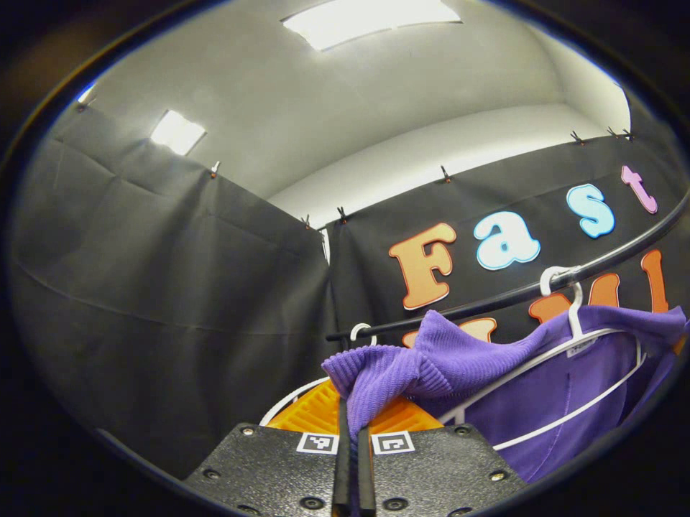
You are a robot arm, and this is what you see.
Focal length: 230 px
is the black cloth wall at pixel (170, 302) behind the black rail at pixel (511, 297) depth-wise
Answer: yes
pixel (302, 174) further from lens than pixel (277, 222)
Answer: yes
Distance of pixel (307, 171) from the lens? No need to be exact.
Answer: around 210 centimetres
How far does pixel (164, 286) lie from the point of view of this shot? No need to be exact.
Answer: around 43 centimetres
What is the distance between the camera and pixel (353, 402)? No need to be exact.
Answer: around 9 centimetres
I'd like to know the distance between the black cloth wall at pixel (170, 302) and pixel (302, 174). No need to be exact.
Answer: around 201 centimetres
I'd like the distance from the camera to pixel (503, 316). No need to be exact.
Answer: around 57 centimetres
What's the length of the vector from the black rail at pixel (511, 297) to pixel (164, 286)? No need to be exact.
Answer: around 66 centimetres
